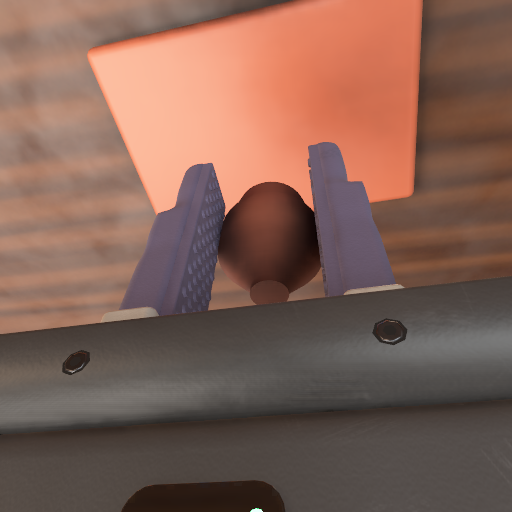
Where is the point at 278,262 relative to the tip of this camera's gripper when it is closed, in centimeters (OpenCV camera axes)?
(0.4, 3.1, -2.7)

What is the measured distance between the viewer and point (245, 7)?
0.544 feet

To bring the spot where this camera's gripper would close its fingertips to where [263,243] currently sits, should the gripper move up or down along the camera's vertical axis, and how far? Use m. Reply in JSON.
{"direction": "down", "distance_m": 0.025}

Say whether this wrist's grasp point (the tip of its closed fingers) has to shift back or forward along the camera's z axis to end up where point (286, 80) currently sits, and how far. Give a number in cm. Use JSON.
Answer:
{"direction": "forward", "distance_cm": 2.6}

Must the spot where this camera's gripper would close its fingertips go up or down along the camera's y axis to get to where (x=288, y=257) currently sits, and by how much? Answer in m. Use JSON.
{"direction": "down", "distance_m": 0.029}

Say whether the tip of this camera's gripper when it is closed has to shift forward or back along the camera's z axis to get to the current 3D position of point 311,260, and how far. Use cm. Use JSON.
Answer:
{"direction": "back", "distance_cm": 1.9}

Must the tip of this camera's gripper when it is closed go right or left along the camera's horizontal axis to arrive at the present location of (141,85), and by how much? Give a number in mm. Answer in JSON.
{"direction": "left", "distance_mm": 54}

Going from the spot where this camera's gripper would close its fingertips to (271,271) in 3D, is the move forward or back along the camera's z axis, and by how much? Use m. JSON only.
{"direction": "back", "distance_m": 0.027}

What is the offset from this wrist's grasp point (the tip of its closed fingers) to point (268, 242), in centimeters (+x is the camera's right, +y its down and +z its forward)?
(0.1, 2.5, -2.6)

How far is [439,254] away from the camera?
0.245m

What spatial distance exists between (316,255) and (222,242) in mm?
31

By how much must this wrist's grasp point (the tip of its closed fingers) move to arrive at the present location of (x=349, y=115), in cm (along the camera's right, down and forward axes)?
(3.9, -3.5, 3.5)

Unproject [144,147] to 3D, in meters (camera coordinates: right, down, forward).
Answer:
(-0.055, -0.053, 0.199)

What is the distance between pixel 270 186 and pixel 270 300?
1.73 inches

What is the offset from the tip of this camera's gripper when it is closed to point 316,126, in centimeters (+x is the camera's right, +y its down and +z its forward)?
(2.5, -3.1, 3.9)

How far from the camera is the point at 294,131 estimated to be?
19.0 centimetres

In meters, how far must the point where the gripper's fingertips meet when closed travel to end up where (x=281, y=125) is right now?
0.051

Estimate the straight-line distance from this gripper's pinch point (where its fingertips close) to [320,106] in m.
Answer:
0.057

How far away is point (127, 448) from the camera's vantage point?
5.3 centimetres

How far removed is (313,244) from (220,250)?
0.031m
